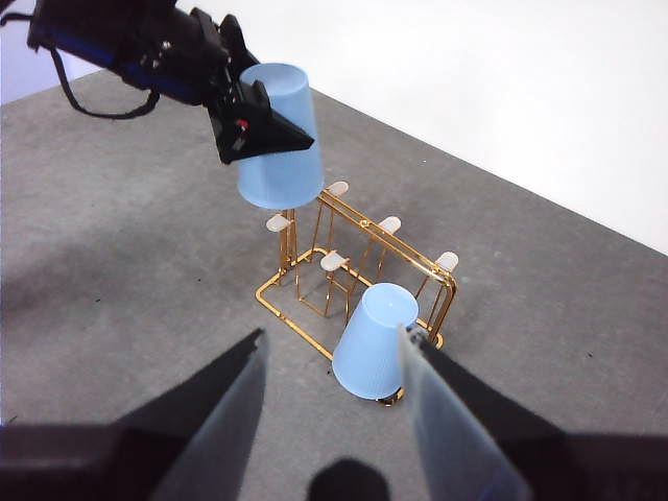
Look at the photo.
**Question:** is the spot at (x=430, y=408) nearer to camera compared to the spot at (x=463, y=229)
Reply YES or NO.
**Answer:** YES

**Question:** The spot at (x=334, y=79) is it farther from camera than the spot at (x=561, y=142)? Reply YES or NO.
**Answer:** YES

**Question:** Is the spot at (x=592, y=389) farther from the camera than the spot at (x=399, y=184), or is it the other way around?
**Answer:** spot at (x=399, y=184)

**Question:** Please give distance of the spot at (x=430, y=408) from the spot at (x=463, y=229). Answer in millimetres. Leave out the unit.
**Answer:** 673

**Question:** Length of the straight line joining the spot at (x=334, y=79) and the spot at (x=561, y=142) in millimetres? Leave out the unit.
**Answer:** 450

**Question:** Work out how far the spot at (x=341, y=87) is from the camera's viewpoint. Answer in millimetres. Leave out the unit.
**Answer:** 958

